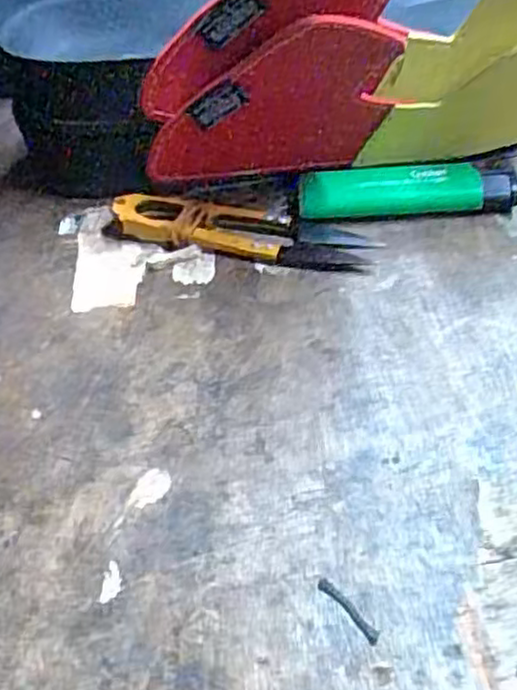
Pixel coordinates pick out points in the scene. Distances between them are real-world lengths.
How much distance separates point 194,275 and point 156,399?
5.7 cm

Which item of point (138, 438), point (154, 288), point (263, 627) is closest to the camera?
point (263, 627)

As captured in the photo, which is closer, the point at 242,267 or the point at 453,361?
the point at 453,361

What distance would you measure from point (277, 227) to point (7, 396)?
0.114 metres

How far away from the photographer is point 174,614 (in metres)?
0.180

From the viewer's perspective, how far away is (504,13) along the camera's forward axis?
0.778 feet

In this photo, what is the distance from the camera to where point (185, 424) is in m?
0.220

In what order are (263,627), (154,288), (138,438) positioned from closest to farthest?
(263,627) < (138,438) < (154,288)

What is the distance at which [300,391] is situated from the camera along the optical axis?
0.736 ft

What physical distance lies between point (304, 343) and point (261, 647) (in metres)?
0.099

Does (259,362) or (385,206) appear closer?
(259,362)

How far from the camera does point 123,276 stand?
26.9cm

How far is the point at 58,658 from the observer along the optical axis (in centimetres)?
17.5

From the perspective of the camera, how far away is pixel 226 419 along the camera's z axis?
0.719 ft

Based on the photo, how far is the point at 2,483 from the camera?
0.698ft

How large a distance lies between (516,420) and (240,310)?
97mm

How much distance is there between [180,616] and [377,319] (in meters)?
0.115

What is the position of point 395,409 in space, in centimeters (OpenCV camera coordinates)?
(4.1, 1.9, 21.6)

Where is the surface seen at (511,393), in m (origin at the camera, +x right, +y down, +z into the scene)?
(0.076, 0.015, 0.216)

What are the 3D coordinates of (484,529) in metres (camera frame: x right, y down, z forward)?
(0.059, 0.048, 0.187)

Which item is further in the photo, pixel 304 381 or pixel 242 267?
pixel 242 267

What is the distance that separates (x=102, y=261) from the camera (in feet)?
0.910

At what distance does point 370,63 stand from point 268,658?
189mm
